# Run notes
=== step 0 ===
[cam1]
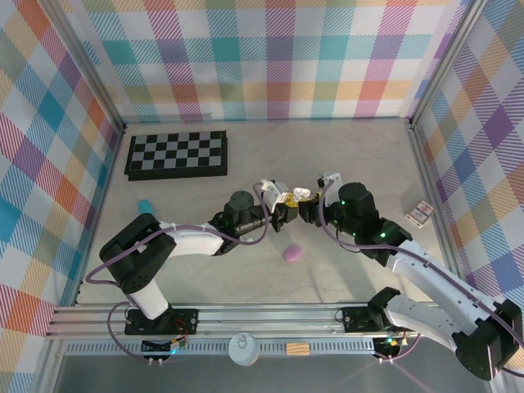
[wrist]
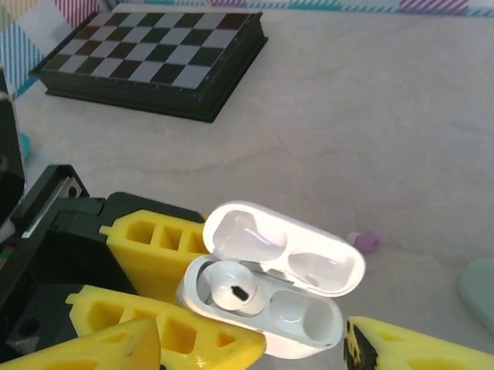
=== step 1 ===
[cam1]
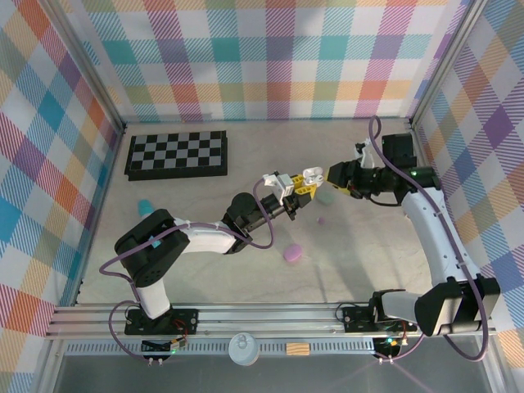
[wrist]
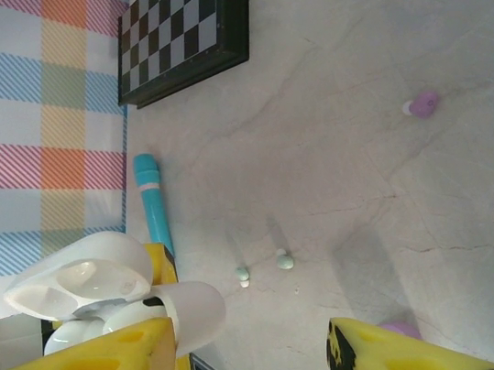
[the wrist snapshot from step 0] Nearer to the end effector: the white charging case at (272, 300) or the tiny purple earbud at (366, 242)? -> The white charging case — that one's closer.
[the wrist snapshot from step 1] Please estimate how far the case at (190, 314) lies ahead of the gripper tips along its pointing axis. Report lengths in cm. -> It's 0.9cm.
